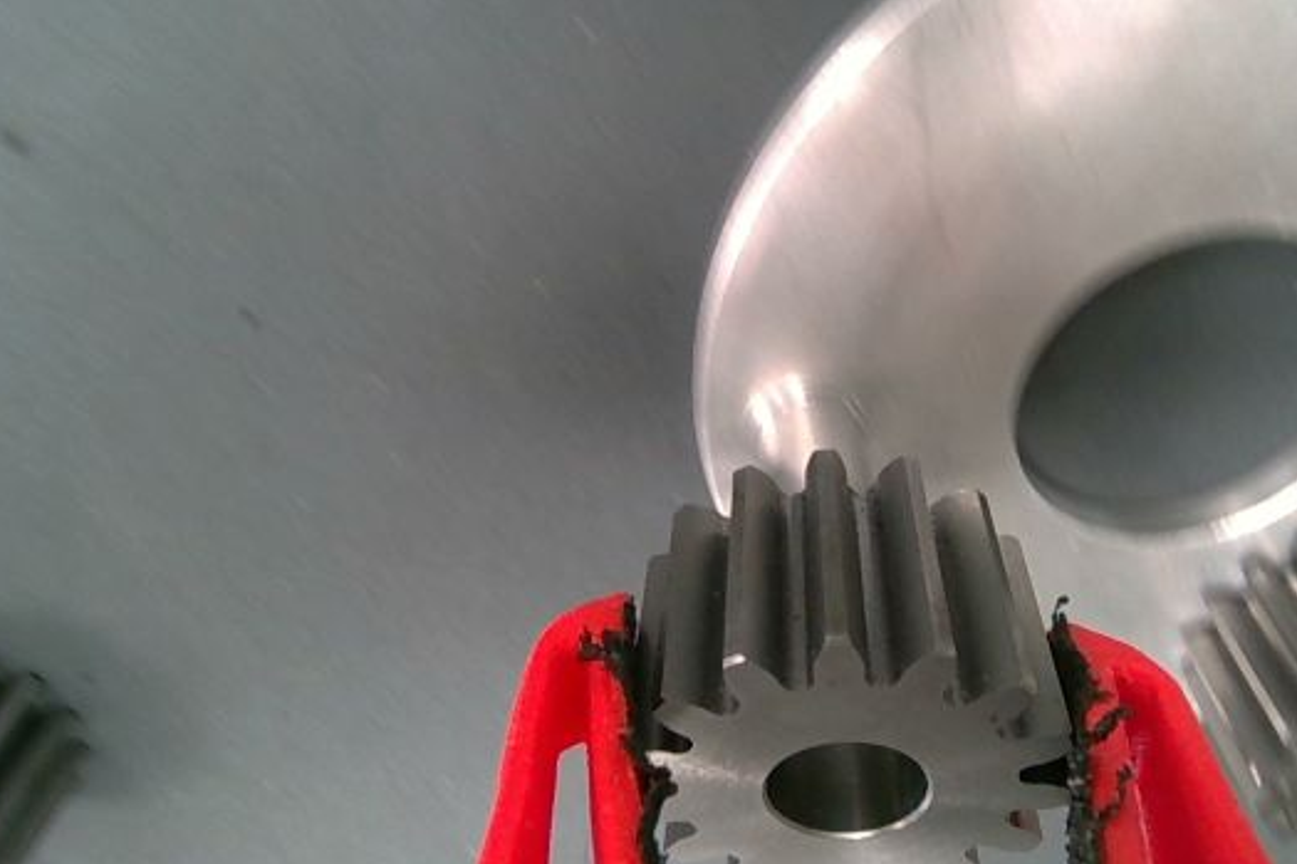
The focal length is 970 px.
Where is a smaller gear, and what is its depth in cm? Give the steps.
Location: (852, 696)
Opposite edges: (649, 716), (1045, 640)
Span in pixels = √((1045 − 649)² + (716 − 640)²) = 403 px
True span ≈ 3.6 cm
Distance = focal length × true span / span in pixels = 970 × 3.6 / 403 = 8.7 cm
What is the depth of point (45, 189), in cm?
12.1
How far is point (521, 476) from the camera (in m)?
0.15
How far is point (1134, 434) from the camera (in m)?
0.15
